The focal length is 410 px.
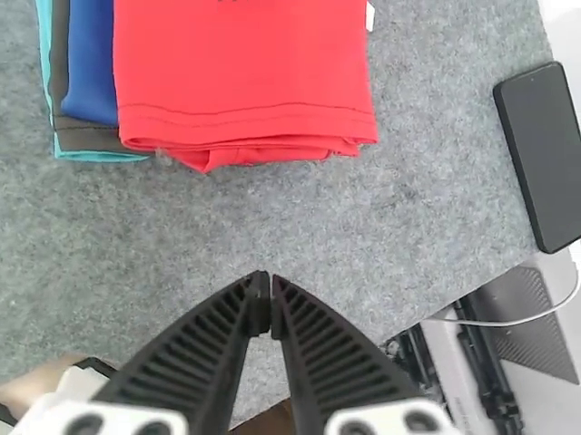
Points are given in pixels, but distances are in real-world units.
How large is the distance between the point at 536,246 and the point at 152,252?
1.110 feet

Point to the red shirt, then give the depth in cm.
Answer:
[240, 72], 20.4 cm

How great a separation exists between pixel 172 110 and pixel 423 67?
23.0 cm

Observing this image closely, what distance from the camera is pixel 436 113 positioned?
13.49 inches

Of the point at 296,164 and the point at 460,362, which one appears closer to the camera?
the point at 296,164

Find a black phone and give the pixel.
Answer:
(545,154)

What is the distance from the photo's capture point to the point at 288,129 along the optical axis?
203mm

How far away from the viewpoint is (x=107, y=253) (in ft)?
0.843

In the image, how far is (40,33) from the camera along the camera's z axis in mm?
238

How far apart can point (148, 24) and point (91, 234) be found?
0.130m

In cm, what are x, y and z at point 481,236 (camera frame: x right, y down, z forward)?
(16.1, 1.6, 36.2)

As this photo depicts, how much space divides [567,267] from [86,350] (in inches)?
32.54

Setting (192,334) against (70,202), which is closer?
(192,334)

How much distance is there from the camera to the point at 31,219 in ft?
0.794

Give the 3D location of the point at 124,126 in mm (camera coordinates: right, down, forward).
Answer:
(-80, -42, 188)

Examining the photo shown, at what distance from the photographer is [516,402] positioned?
1.011m

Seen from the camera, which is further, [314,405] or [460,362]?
[460,362]

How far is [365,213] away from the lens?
322 mm

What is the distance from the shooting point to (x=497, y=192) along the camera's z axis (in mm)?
367
